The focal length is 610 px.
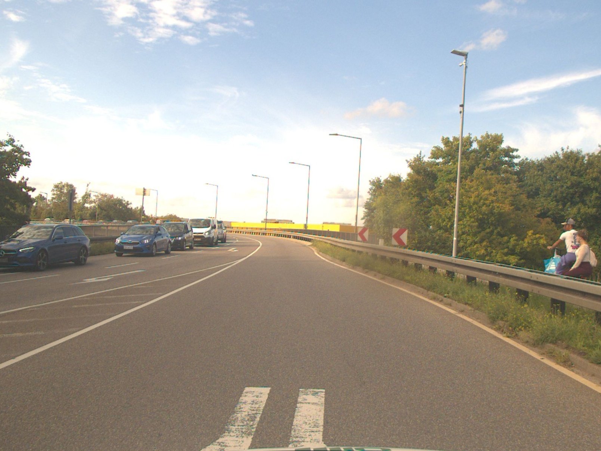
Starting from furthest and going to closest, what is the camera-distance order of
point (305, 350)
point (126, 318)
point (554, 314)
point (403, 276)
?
point (403, 276), point (126, 318), point (554, 314), point (305, 350)

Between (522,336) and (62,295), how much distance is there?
9.35m

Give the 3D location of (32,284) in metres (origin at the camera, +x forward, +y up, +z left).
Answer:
(15.27, -1.40, 6.69)

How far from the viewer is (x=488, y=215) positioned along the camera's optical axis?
34.6 m

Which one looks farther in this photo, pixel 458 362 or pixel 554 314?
pixel 554 314

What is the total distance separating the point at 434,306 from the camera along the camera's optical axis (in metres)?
11.4

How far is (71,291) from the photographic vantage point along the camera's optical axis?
1354cm

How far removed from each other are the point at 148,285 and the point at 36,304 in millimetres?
3876

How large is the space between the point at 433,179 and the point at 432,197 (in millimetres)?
4198

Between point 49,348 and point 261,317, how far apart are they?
3.55 m

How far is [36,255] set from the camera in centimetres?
1913

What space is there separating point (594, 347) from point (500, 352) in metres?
1.09

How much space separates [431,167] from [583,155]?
10.9m

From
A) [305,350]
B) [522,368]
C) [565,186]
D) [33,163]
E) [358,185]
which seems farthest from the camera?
[358,185]

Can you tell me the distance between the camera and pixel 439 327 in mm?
9319

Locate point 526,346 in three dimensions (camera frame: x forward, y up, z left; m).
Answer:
(8.00, -1.53, -2.99)

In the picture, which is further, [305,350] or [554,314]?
[554,314]

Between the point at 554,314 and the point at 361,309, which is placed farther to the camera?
the point at 361,309

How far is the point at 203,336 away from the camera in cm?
816

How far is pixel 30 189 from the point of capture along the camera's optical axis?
33.5 metres

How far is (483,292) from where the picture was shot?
11.1 meters

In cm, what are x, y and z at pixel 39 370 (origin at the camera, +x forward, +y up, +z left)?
(632, -142, 270)

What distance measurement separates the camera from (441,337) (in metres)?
8.51
